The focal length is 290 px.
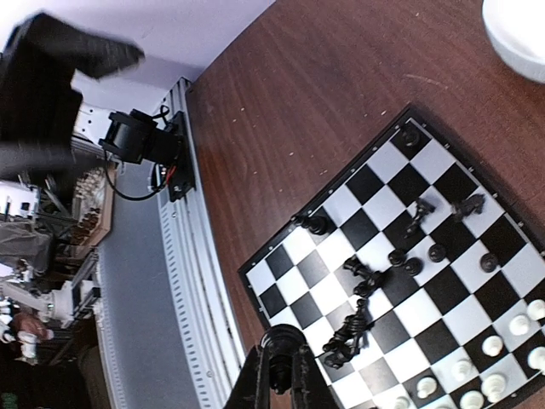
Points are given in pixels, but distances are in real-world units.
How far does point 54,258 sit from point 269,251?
9.765ft

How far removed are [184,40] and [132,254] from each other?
0.481 m

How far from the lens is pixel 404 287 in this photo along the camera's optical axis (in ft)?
0.747

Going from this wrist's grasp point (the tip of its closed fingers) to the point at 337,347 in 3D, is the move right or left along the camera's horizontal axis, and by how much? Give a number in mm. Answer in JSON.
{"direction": "right", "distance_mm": 55}

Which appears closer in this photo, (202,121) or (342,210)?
(342,210)

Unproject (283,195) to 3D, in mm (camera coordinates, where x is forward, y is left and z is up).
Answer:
(356, -8, 8)

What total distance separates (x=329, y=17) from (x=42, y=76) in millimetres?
391

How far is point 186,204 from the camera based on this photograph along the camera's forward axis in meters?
0.485

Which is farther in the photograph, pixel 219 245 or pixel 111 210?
pixel 111 210

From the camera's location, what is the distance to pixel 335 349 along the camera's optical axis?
0.792ft

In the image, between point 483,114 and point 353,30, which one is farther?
point 353,30

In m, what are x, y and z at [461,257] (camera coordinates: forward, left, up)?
(0.203, -0.152, -0.046)

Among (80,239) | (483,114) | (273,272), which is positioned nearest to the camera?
(483,114)

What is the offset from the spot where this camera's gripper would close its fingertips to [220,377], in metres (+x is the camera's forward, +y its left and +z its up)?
(0.260, 0.081, -0.191)

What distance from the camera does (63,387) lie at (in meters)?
0.638

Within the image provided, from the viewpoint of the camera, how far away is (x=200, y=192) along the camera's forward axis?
466 millimetres

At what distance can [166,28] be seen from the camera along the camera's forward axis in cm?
50.2

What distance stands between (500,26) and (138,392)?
806 mm

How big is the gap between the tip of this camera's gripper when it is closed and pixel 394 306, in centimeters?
17.4

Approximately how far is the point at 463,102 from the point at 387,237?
0.521 feet

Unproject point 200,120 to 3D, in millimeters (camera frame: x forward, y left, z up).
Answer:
(519, 144, 154)

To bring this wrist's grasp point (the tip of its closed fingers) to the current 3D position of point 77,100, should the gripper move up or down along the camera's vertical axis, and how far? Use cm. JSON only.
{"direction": "up", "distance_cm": 12.7}

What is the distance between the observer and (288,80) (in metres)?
0.398

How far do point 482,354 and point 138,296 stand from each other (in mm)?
581

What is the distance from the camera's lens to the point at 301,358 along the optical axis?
81mm

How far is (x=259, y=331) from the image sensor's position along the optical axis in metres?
0.333

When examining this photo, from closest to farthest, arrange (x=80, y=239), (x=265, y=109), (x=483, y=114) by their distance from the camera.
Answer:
(x=483, y=114) < (x=265, y=109) < (x=80, y=239)
